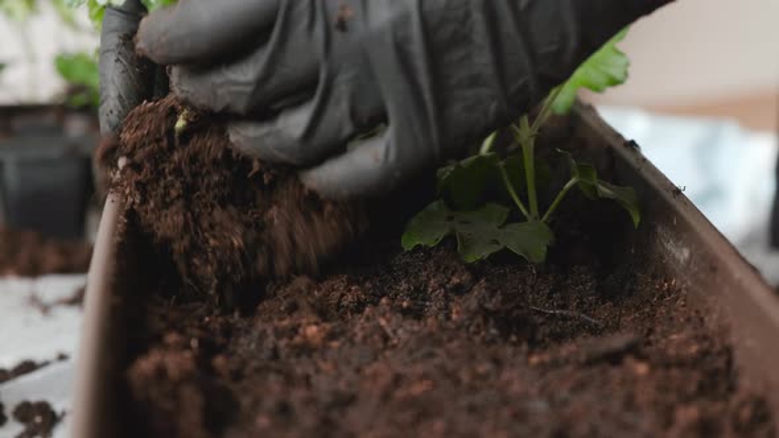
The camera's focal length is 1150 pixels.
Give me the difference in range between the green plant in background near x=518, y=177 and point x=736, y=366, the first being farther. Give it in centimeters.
11.6
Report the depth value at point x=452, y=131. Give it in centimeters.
40.2
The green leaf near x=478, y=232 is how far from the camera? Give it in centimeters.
44.3
